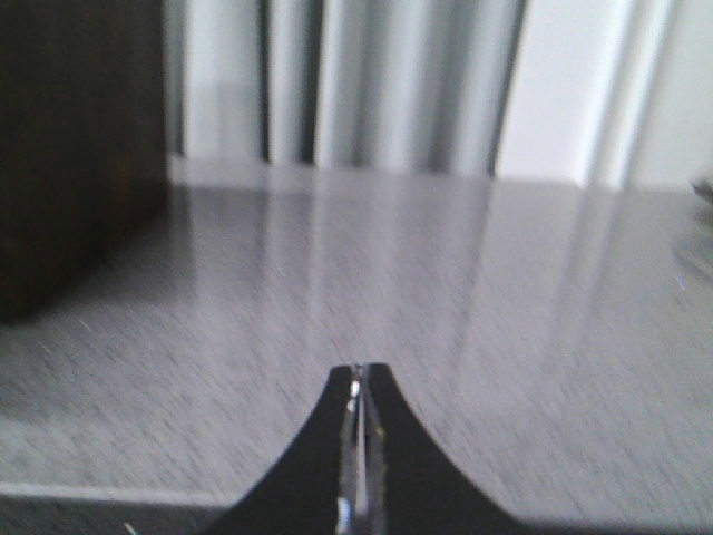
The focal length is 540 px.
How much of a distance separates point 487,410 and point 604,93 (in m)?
0.618

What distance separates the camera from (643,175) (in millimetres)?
804

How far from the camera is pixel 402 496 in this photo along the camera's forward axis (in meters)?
0.069

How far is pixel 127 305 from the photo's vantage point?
352 millimetres

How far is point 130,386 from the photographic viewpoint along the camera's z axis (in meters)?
0.275

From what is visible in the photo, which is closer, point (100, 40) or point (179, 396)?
point (179, 396)

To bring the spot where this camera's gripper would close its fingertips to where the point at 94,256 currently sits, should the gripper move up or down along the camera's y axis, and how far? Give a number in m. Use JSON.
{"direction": "up", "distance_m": 0.031}

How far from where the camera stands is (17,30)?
297mm

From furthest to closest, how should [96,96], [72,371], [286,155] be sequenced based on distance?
1. [286,155]
2. [96,96]
3. [72,371]

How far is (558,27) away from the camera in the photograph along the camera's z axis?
722 millimetres

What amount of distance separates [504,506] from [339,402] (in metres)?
0.158

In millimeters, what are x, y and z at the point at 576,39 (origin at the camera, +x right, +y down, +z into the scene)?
(286, -286, 729)

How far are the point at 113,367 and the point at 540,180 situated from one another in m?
0.670

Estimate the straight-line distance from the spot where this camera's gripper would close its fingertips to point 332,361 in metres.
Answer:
0.193

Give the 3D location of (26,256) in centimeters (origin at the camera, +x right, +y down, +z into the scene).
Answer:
(-19.5, 0.1, 32.0)

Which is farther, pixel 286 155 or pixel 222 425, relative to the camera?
pixel 286 155

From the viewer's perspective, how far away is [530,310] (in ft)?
1.277

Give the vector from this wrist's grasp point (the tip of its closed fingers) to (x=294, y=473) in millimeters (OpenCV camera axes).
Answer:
(-10, -2, -42)

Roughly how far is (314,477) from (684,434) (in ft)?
0.865

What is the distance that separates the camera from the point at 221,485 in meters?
0.218

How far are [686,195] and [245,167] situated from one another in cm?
61.1

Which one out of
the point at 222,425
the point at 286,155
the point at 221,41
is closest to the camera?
the point at 222,425

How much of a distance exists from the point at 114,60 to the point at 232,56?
35.5 centimetres

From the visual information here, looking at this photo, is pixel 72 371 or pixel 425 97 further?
pixel 425 97

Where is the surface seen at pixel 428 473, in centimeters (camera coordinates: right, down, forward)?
(0.9, 2.9, 7.4)

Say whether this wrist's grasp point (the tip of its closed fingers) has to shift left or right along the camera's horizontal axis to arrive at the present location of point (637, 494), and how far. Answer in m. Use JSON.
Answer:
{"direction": "right", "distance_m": 0.115}

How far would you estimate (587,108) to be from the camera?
0.764 metres
